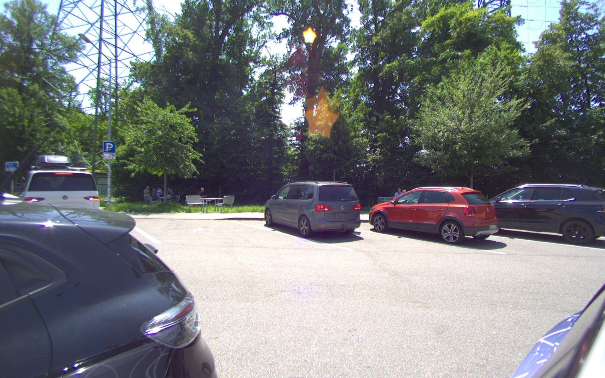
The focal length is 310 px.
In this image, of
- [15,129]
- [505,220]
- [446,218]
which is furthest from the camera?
[15,129]

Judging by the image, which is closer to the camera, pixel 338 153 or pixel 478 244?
pixel 478 244

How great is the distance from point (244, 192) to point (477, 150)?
18166 millimetres

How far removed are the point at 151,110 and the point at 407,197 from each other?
16016mm

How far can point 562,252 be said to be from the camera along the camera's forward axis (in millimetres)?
7111

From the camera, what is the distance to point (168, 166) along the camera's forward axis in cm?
1790

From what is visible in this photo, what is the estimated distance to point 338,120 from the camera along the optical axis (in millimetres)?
18568

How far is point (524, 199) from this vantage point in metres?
9.38

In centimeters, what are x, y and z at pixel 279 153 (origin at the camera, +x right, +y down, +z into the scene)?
(-169, -274, 2783)

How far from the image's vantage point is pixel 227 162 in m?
26.4

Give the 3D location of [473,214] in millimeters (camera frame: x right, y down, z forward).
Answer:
(4461, 722, 7973)

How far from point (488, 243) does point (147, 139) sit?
1659 cm

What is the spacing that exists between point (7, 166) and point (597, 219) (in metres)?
30.9

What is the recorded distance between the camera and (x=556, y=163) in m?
20.0

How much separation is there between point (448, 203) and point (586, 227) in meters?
3.89

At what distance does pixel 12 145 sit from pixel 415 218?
32079 mm

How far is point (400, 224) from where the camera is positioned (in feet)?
31.7

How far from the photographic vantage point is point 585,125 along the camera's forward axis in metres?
19.7

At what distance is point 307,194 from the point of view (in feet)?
30.8

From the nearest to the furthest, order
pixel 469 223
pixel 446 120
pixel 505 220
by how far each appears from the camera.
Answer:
pixel 469 223
pixel 505 220
pixel 446 120

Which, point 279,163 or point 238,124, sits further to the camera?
point 238,124

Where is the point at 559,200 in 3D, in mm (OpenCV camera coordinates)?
(7334, 404, 8803)

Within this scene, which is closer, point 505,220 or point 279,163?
point 505,220
